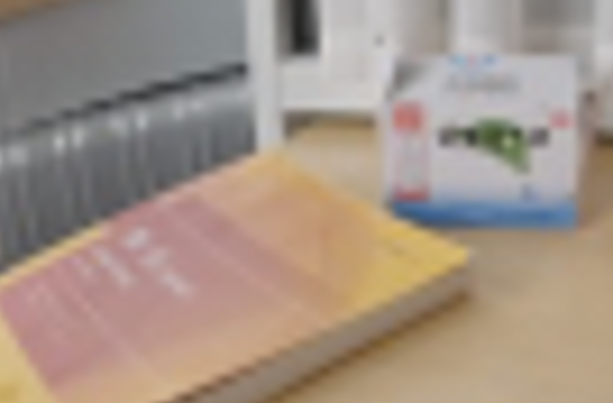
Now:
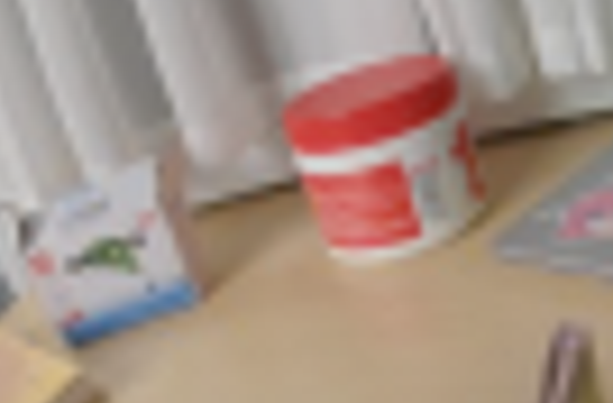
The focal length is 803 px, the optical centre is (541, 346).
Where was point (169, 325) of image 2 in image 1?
[545, 242]
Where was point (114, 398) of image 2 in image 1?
[484, 303]
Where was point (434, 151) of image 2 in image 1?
out of view
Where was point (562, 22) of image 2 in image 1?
out of view
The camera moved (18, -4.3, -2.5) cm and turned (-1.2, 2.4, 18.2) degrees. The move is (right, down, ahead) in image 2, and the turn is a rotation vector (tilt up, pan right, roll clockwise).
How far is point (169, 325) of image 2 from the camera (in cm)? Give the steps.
Match in image 1: (545, 242)
Lens distortion: too large to triangulate
Depth by eye ~ 42.9 cm
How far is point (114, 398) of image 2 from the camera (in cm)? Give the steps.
Match in image 1: (484, 303)
Lens distortion: too large to triangulate
Depth by eye ~ 37.7 cm
